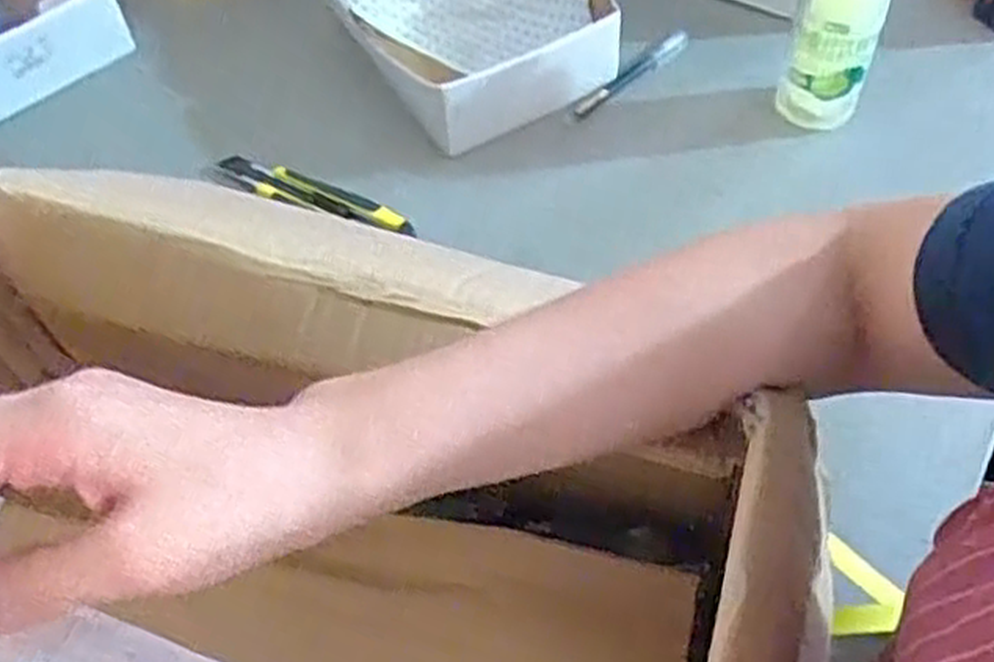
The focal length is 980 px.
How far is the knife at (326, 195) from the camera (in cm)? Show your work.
Opposite edges: (214, 167), (413, 226)
Physical span across the view ≈ 15.1 cm
Apparent span = √((413 − 214)² + (226 − 167)²) = 208 px
Distance = focal length × physical span ÷ apparent span = 980 × 15.1 ÷ 208 = 71.1 cm
